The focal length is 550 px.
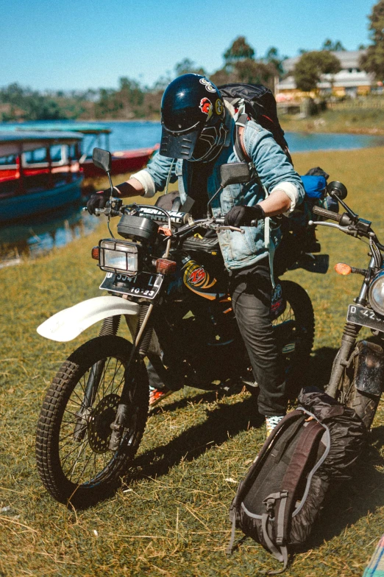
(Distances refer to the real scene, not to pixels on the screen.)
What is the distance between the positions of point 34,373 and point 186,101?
2786mm

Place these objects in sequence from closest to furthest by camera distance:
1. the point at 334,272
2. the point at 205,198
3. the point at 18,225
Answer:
the point at 205,198 → the point at 334,272 → the point at 18,225

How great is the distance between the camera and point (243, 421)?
3.70m

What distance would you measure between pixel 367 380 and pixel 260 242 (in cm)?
92

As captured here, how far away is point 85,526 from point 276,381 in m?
1.29

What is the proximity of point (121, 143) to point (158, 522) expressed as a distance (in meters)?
48.1

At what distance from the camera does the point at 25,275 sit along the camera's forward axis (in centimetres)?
802

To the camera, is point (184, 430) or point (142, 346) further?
point (184, 430)

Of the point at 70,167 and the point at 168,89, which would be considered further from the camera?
the point at 70,167

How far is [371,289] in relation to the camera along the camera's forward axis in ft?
8.84

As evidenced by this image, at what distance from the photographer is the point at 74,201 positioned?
20641 mm

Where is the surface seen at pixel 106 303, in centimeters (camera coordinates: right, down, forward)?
(-43, 7, 274)

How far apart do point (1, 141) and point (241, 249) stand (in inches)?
606

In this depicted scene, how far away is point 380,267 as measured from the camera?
9.20ft

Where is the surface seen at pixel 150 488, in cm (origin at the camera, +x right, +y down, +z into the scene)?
(-23, 109, 300)

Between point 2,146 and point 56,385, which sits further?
point 2,146

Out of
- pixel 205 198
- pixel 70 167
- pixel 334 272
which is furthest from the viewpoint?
pixel 70 167

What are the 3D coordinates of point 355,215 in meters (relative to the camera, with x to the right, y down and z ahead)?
(0.81, -0.36, 2.73)

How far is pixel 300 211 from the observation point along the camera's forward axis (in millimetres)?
3350

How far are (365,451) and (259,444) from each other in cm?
63

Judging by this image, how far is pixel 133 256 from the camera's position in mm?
2668

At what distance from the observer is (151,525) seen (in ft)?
8.98

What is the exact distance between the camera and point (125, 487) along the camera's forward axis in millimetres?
3025
